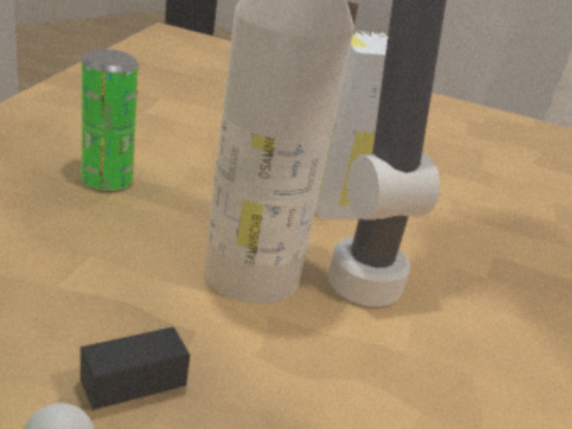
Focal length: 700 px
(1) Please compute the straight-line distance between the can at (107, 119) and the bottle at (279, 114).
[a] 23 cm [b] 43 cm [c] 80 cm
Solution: [a] 23 cm
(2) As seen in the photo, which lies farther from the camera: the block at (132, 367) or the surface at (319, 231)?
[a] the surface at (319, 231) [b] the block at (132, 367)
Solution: [a] the surface at (319, 231)
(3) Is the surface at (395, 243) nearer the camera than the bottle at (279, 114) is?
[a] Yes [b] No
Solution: [b] No
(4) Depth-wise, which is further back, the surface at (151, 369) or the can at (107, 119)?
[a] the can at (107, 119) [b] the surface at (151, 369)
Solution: [a] the can at (107, 119)
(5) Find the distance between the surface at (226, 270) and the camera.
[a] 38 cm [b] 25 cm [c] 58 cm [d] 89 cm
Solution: [c] 58 cm
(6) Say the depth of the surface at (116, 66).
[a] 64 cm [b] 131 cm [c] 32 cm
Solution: [a] 64 cm
